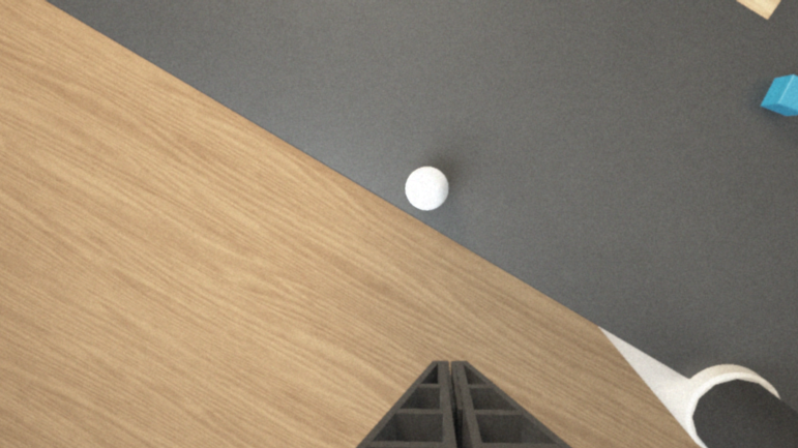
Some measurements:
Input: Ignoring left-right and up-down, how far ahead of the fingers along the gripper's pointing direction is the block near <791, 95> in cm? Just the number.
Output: 28.4
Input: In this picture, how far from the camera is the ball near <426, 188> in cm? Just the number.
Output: 43.8
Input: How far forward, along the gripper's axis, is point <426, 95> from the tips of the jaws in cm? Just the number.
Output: 32.4
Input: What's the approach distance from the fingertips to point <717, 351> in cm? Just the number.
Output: 31.0
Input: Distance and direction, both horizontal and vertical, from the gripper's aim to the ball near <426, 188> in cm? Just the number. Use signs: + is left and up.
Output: [0.5, 4.3]
